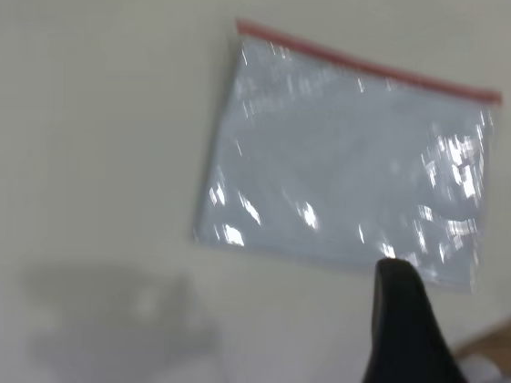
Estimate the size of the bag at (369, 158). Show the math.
Actual size ≈ 31.8 cm
Edges: (212, 130), (486, 179)
Size in pixels = √((486 - 212)² + (179 - 130)²) = 278 px
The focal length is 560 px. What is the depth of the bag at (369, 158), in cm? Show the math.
Distance = focal length × actual size / size in pixels = 560 × 31.8 / 278 = 64.1 cm
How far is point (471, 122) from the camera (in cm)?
64.8
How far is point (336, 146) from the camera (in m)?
0.608
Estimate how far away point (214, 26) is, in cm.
59.2
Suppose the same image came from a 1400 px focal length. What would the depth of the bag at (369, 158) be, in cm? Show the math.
Distance = focal length × actual size / size in pixels = 1400 × 31.8 / 278 = 160.1 cm
